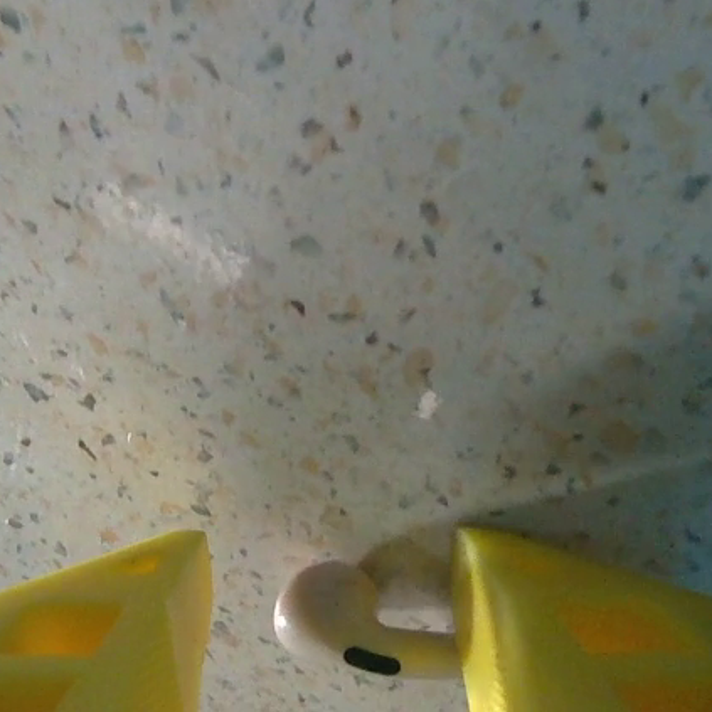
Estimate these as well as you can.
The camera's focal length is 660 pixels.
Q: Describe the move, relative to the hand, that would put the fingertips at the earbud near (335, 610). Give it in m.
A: right by 0.001 meters; down by 0.004 meters; back by 0.005 meters
